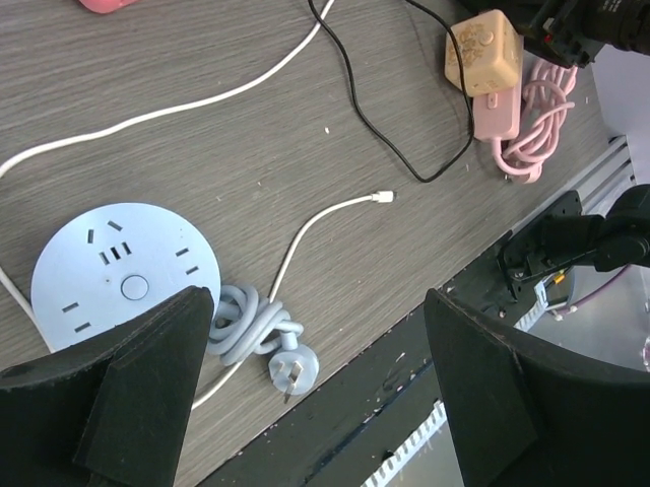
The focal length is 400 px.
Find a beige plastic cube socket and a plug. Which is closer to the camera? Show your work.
Beige plastic cube socket: at (491, 45), depth: about 37.3 cm
Plug: at (295, 367), depth: about 28.8 cm
Comparison: 28.8 < 37.3
Answer: plug
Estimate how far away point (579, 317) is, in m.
0.577
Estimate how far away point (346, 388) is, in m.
0.350
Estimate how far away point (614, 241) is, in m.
0.412
